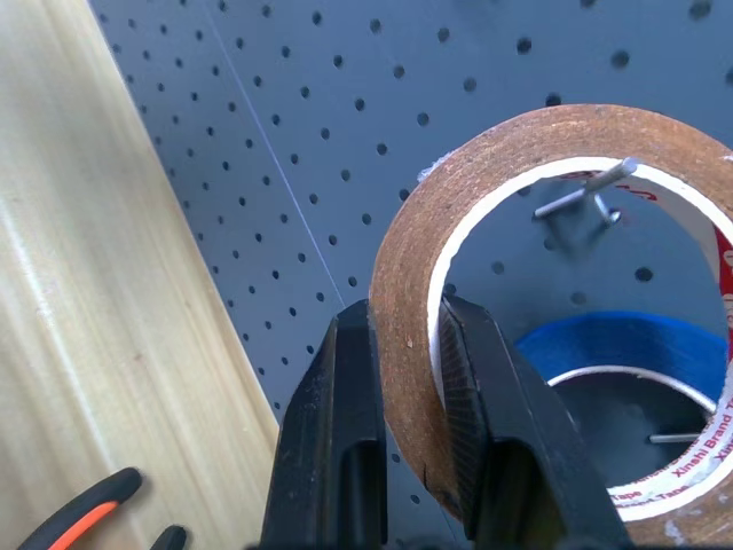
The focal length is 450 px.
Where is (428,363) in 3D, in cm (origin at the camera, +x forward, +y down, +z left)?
(9.1, 1.8, -1.3)

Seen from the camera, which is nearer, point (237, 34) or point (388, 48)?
point (388, 48)

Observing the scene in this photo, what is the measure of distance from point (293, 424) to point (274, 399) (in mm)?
231

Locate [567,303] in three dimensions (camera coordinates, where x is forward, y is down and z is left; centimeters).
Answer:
(16.9, 1.1, -7.7)

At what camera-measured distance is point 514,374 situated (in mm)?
69

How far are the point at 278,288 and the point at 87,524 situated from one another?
0.14 m

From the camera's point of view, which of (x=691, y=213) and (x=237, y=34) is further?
(x=237, y=34)

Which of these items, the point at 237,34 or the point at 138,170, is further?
the point at 138,170

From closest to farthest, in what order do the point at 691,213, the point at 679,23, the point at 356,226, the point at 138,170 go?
the point at 691,213
the point at 679,23
the point at 356,226
the point at 138,170

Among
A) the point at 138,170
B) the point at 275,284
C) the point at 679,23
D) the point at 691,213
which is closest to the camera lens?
the point at 691,213

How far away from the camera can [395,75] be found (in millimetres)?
195

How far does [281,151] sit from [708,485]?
21.5 cm

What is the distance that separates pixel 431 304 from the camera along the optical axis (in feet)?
0.31

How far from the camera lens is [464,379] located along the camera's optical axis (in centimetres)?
7.0

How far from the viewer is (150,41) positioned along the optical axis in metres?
0.28

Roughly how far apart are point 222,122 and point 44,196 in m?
0.11

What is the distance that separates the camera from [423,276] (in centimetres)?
9.5

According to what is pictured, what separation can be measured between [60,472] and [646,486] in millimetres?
235

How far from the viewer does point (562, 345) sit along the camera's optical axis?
6.68 inches

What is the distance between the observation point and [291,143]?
233 millimetres

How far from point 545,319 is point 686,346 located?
45 mm

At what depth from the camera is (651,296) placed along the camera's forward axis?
0.504 feet

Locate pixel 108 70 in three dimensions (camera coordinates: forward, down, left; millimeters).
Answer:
(304, -140, 174)
